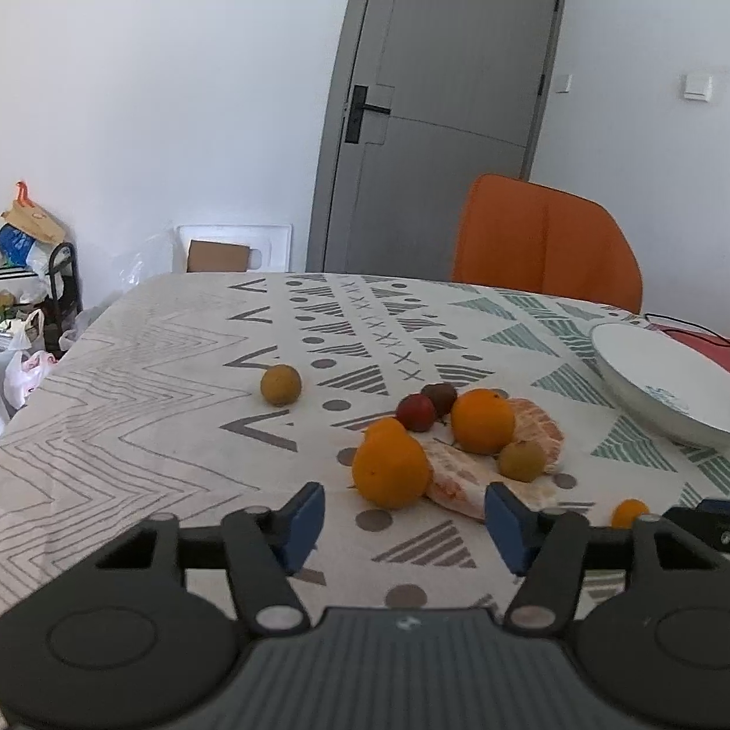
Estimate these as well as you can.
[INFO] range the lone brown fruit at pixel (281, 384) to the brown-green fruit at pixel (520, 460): 15.1 cm.
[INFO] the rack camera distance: 125.7 cm.
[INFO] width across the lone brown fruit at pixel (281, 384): 2.7 cm.
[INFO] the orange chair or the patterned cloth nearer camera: The patterned cloth.
